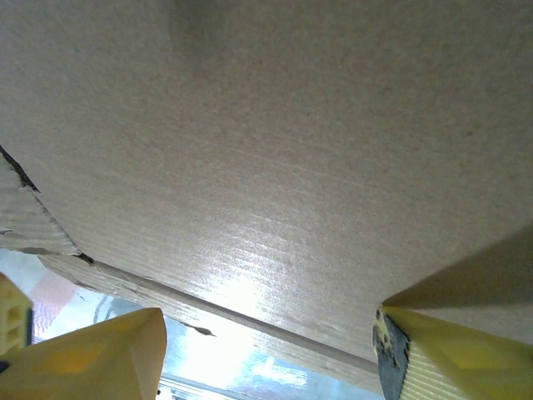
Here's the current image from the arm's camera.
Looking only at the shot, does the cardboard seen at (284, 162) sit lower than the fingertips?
no
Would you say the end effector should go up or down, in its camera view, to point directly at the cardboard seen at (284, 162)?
up
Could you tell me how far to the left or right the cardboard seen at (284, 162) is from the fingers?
right by 0.1 inches
